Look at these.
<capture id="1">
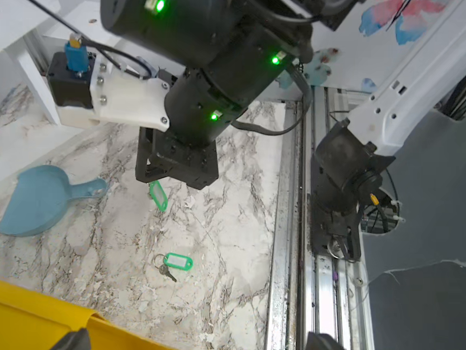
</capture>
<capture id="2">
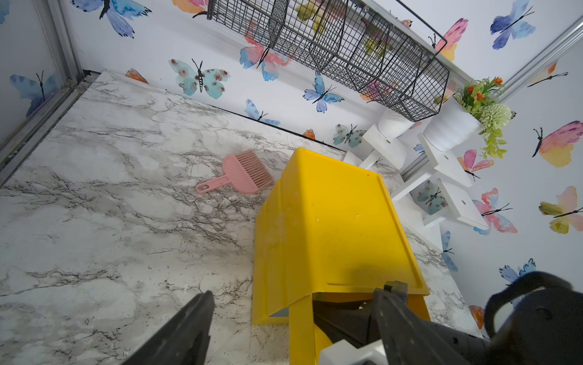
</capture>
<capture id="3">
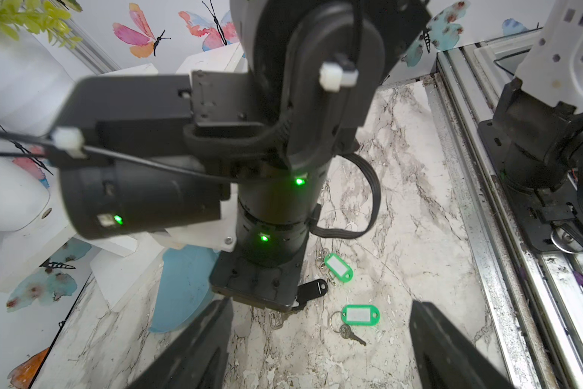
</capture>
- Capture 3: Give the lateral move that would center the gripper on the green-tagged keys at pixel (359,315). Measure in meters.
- 0.052 m to the right
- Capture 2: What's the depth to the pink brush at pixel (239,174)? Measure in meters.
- 0.510 m
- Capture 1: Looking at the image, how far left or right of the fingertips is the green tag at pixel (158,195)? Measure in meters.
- 0.051 m to the left
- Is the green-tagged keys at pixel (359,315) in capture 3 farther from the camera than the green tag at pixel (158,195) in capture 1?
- no
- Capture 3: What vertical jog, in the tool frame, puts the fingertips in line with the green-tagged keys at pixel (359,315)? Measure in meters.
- 0.210 m down
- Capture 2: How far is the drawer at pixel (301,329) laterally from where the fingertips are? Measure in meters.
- 0.007 m to the right
